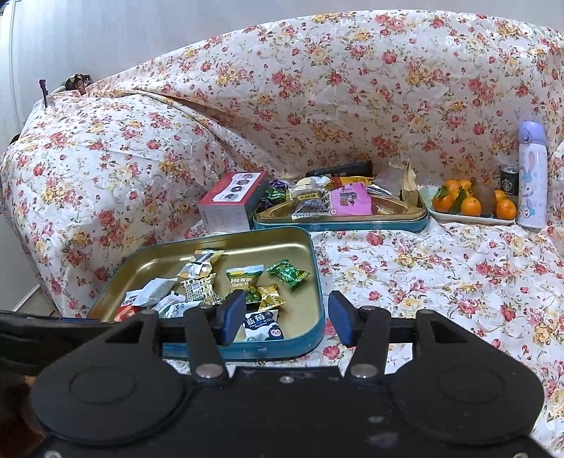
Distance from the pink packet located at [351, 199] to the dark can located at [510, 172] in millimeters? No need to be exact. 335
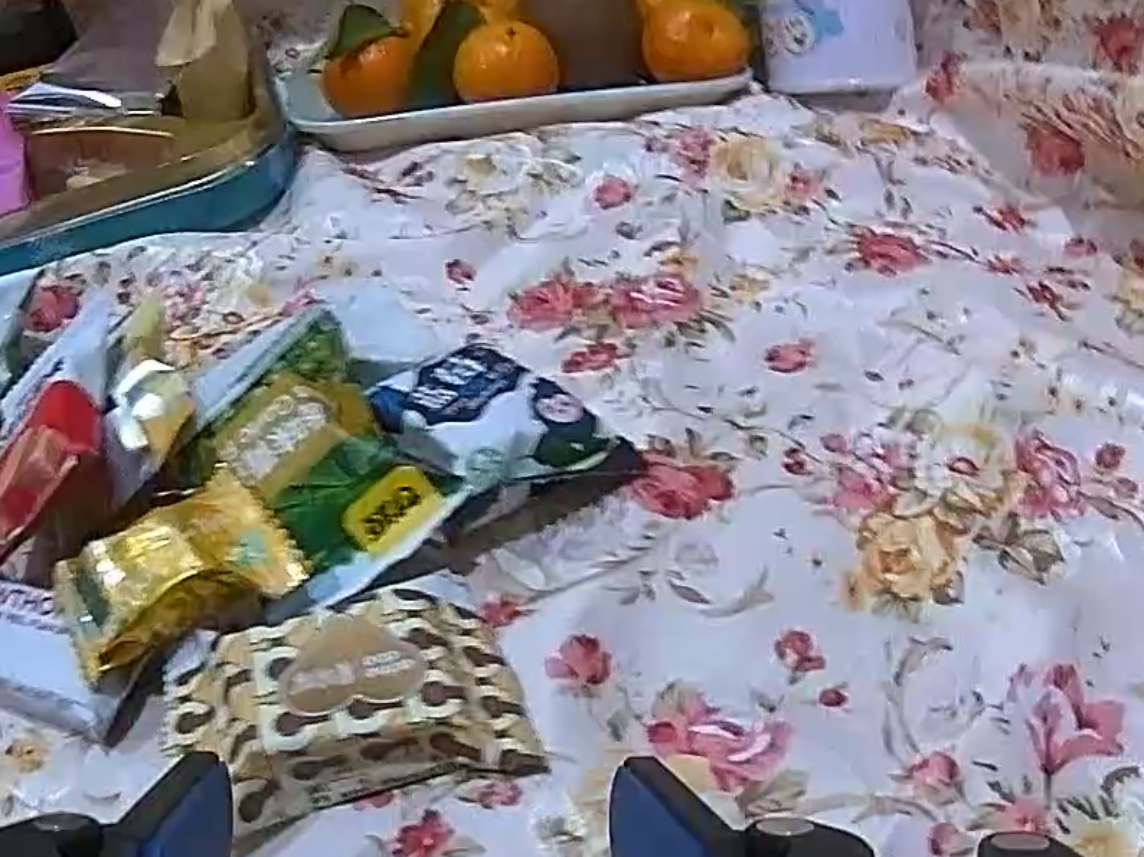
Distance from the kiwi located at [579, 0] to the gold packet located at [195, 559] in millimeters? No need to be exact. 300
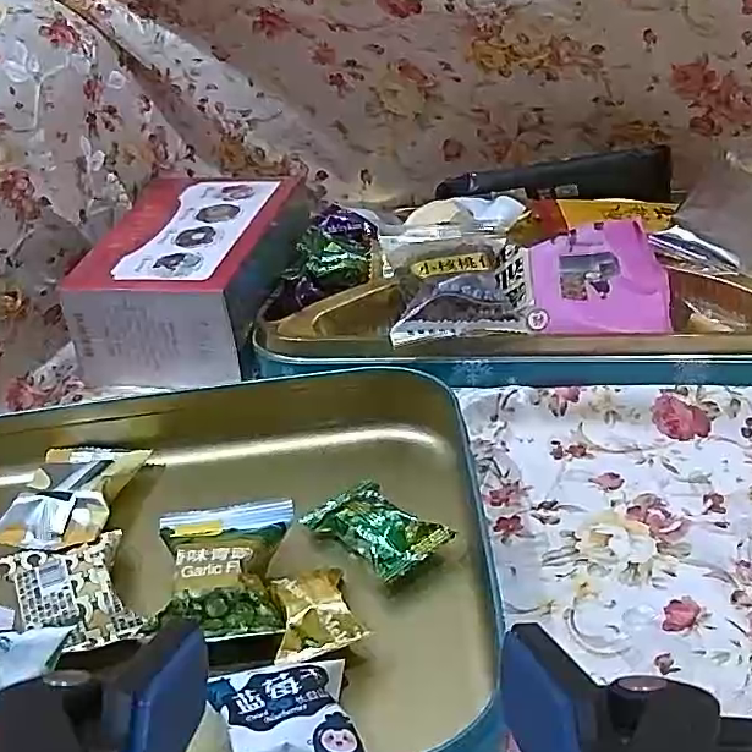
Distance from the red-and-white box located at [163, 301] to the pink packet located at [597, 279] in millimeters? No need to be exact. 214
